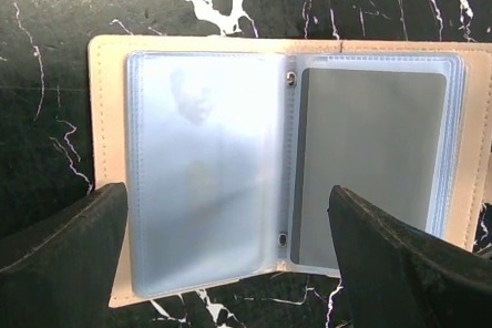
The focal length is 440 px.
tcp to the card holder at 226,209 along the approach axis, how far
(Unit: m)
Roughly 0.010 meters ahead of the tips.

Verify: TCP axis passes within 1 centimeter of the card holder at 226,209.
nope

